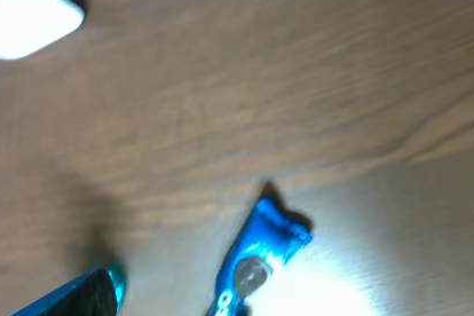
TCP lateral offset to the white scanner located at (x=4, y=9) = Left 0.23m.
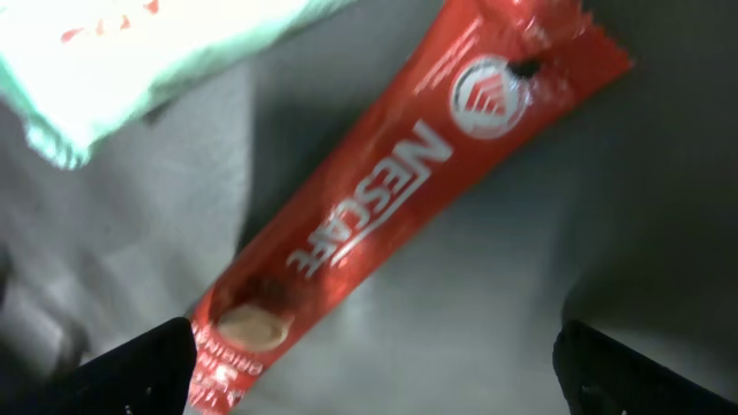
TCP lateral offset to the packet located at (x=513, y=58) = Right 0.03m.
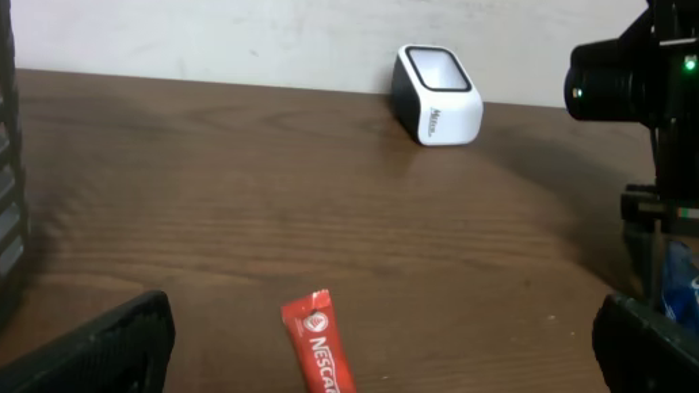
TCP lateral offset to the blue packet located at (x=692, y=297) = Right 0.23m.
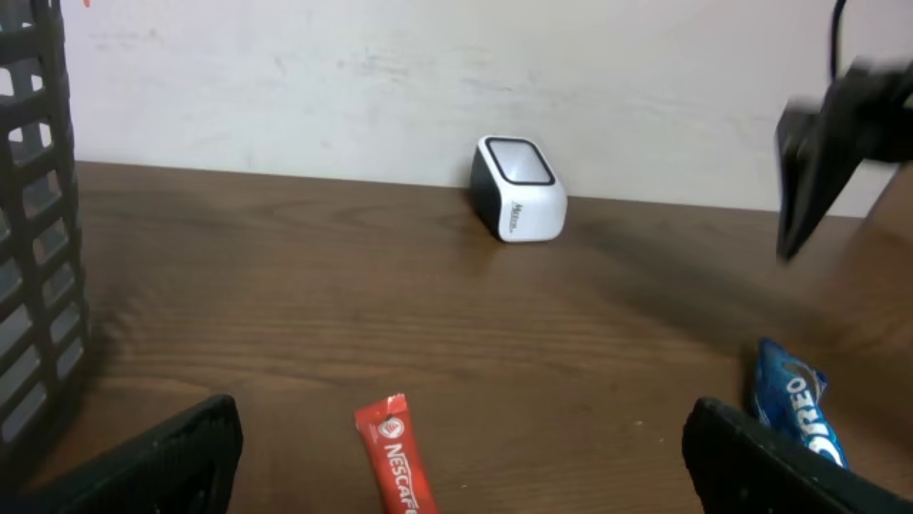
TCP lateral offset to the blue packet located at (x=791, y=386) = Right 0.24m.
